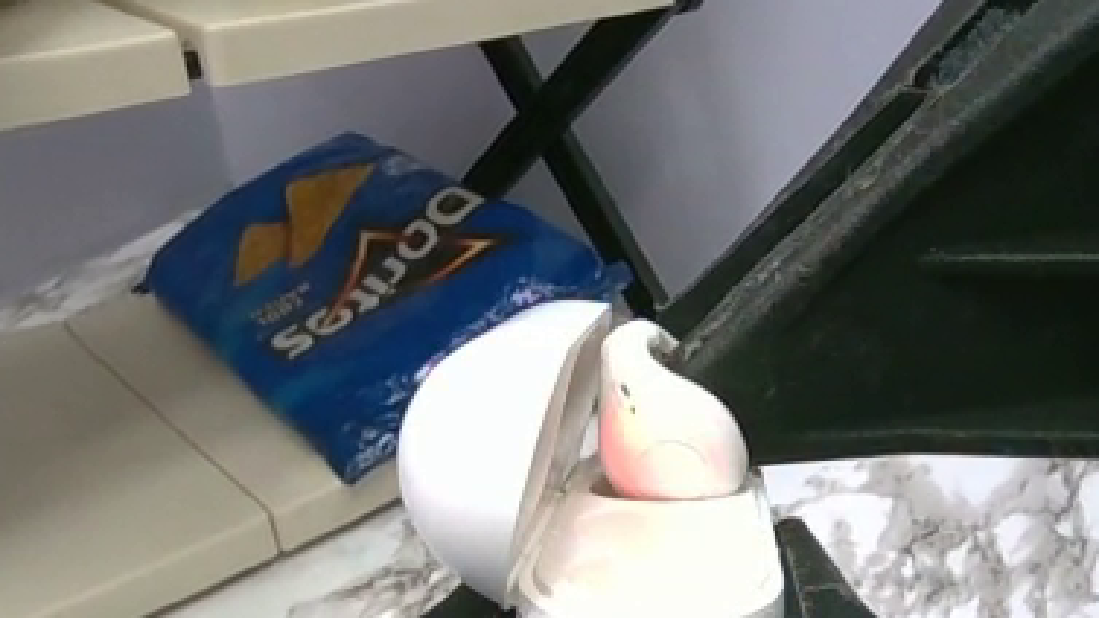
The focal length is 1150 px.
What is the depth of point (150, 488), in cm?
50.9
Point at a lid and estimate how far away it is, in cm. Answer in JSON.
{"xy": [494, 421], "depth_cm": 9.8}
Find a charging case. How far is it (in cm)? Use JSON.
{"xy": [651, 601], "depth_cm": 9.5}
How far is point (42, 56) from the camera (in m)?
0.359
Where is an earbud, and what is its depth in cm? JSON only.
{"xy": [669, 432], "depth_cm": 12.5}
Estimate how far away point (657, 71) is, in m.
0.697
